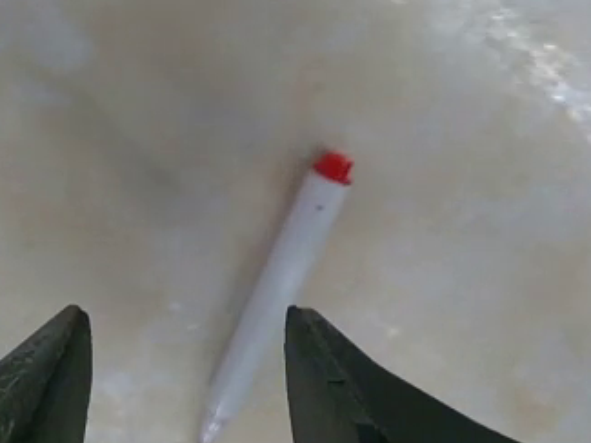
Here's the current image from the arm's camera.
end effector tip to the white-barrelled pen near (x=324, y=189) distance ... 1.8 inches
